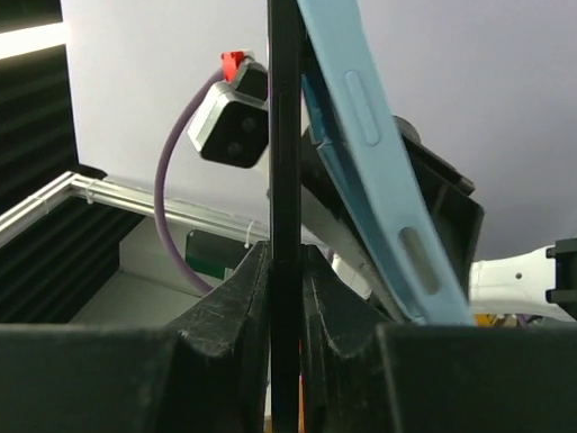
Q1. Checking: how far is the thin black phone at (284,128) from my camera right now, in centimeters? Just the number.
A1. 10.3

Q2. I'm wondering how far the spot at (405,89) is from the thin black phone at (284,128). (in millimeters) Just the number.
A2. 604

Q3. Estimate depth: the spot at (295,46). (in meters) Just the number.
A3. 0.100

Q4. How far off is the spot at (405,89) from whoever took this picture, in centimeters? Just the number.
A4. 65.5

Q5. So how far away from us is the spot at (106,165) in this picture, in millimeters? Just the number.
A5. 869

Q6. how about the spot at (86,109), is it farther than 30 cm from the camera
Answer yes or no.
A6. Yes

